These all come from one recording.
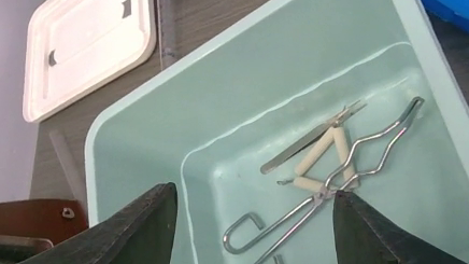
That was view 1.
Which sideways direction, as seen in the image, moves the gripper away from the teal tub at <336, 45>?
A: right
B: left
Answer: B
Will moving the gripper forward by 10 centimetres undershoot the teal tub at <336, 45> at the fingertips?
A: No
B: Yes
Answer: B
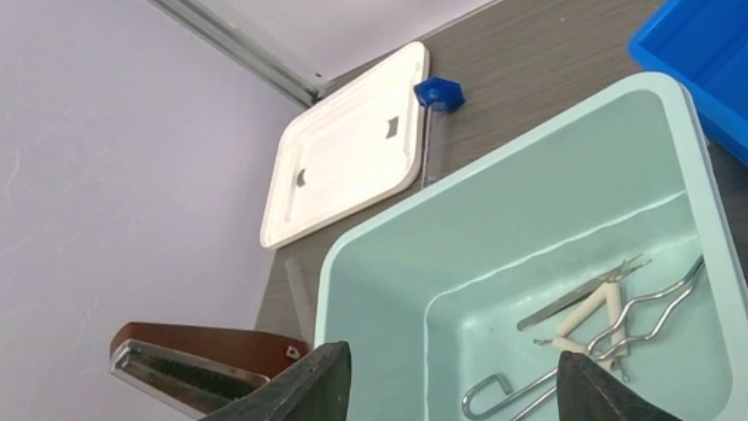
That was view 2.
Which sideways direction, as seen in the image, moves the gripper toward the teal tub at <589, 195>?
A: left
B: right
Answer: B
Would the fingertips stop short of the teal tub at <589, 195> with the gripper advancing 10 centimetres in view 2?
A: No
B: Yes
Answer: B
